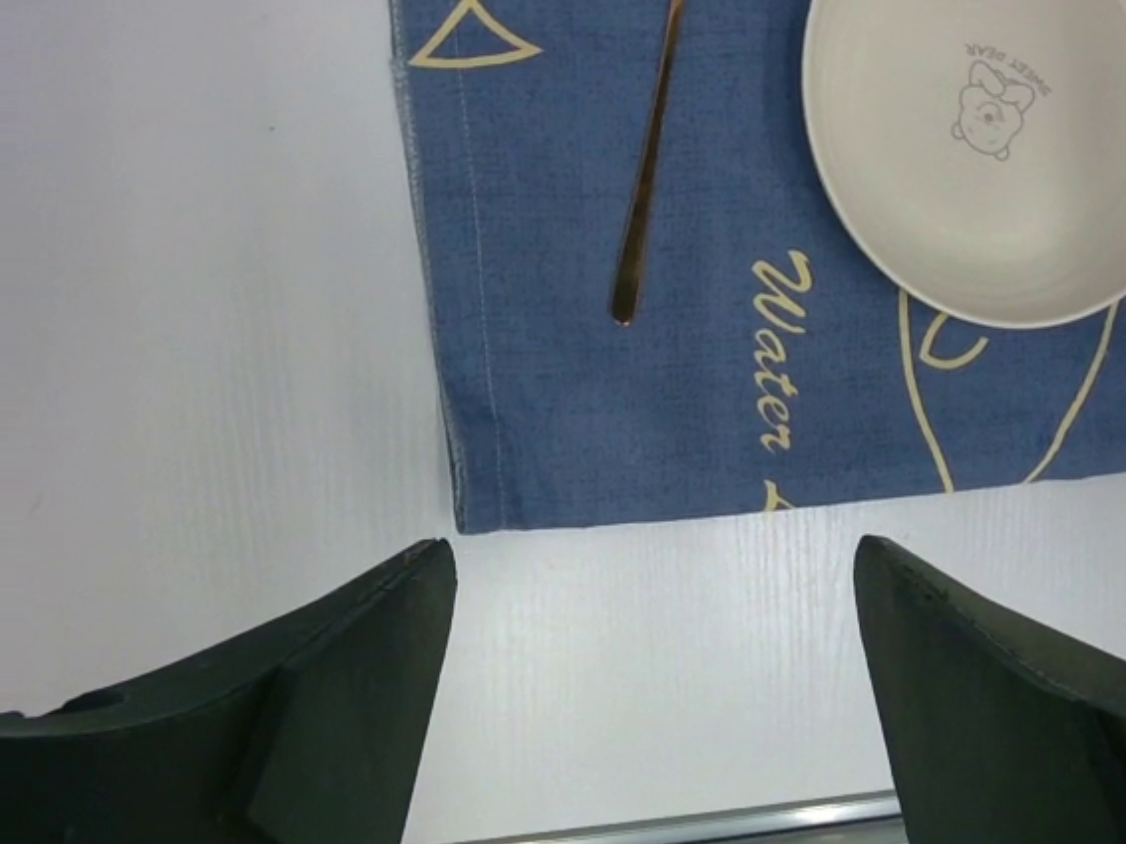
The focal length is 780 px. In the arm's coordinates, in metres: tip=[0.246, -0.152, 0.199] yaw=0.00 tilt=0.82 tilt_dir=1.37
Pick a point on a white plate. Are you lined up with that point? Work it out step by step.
White plate: at (1019, 134)
Going straight down, the gripper lands at: (567, 474)
Error right in the picture ≈ 0.201 m
Error up in the picture ≈ 0.149 m
Picture right, in the arm's axes = (cos(yaw), sin(yaw)) = (cos(0.00), sin(0.00)) = (1.000, 0.000)
Picture up, in the arm's axes = (-sin(yaw), cos(yaw)) = (0.000, 1.000)
Move = error right · picture right + error up · picture up = 0.201 · (1.000, 0.000) + 0.149 · (0.000, 1.000) = (0.201, 0.149) m
New position = tip + move = (0.246, -0.152) + (0.201, 0.149) = (0.447, -0.003) m
Distance to move = √(0.201² + 0.149²) = 0.250 m
Lined up (within 0.02 m)? 0.250 ≥ 0.02, so no
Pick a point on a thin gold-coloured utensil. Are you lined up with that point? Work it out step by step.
Thin gold-coloured utensil: at (625, 299)
Going straight down, the gripper lands at: (567, 474)
Error right in the picture ≈ 0.024 m
Error up in the picture ≈ 0.072 m
Picture right, in the arm's axes = (cos(yaw), sin(yaw)) = (cos(0.00), sin(0.00)) = (1.000, 0.000)
Picture up, in the arm's axes = (-sin(yaw), cos(yaw)) = (0.000, 1.000)
Move = error right · picture right + error up · picture up = 0.024 · (1.000, 0.000) + 0.072 · (0.000, 1.000) = (0.024, 0.072) m
New position = tip + move = (0.246, -0.152) + (0.024, 0.072) = (0.270, -0.080) m
Distance to move = √(0.024² + 0.072²) = 0.076 m
Lined up (within 0.02 m)? 0.076 ≥ 0.02, so no
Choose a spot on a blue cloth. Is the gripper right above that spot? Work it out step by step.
Blue cloth: at (737, 403)
Going straight down, the gripper lands at: (567, 474)
Error right in the picture ≈ 0.073 m
Error up in the picture ≈ 0.029 m
Picture right, in the arm's axes = (cos(yaw), sin(yaw)) = (cos(0.00), sin(0.00)) = (1.000, 0.000)
Picture up, in the arm's axes = (-sin(yaw), cos(yaw)) = (0.000, 1.000)
Move = error right · picture right + error up · picture up = 0.073 · (1.000, 0.000) + 0.029 · (0.000, 1.000) = (0.073, 0.029) m
New position = tip + move = (0.246, -0.152) + (0.073, 0.029) = (0.319, -0.123) m
Distance to move = √(0.073² + 0.029²) = 0.079 m
Lined up (within 0.02 m)? 0.079 ≥ 0.02, so no
